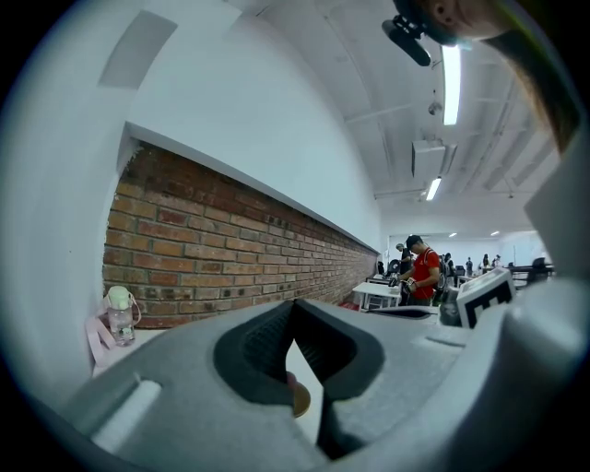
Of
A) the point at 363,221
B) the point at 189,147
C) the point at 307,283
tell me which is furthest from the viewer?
the point at 363,221

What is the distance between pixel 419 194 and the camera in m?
2.864

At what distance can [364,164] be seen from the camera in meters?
2.477

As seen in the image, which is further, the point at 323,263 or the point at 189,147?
the point at 323,263

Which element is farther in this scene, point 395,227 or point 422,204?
point 395,227

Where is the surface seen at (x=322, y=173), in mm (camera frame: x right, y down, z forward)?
(214, -447, 997)

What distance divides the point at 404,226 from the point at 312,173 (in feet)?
15.651

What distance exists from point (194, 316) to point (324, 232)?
116.5 centimetres

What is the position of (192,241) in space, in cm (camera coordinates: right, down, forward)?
(-40.6, 3.4, 48.4)

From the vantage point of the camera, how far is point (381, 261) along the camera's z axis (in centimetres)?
421.9

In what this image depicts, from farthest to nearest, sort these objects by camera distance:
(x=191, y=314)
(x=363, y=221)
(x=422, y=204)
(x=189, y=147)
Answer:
(x=422, y=204)
(x=363, y=221)
(x=191, y=314)
(x=189, y=147)

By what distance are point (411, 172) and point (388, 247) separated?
3.126 meters

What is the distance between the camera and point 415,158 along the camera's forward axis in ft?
5.539

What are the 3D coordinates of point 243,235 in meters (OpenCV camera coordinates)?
(-0.250, 0.014, 0.673)

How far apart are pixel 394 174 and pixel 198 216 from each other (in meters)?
3.691

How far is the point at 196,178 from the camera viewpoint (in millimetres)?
492

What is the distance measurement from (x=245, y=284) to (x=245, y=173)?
52.7cm

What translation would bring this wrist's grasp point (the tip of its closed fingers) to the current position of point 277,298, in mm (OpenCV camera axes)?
(-110, 366, 725)

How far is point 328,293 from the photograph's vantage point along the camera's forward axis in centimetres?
139.0

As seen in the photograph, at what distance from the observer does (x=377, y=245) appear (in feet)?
11.239

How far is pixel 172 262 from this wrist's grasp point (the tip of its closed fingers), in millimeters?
561

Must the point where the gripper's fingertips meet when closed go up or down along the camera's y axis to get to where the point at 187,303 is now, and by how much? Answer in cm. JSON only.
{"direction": "down", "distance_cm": 23.5}

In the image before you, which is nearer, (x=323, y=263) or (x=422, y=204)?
(x=323, y=263)

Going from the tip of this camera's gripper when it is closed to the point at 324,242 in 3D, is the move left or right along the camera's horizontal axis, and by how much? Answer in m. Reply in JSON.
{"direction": "right", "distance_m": 0.281}

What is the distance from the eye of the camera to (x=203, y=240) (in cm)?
52.0

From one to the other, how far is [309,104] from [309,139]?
399 mm

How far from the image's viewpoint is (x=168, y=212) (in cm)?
41.3
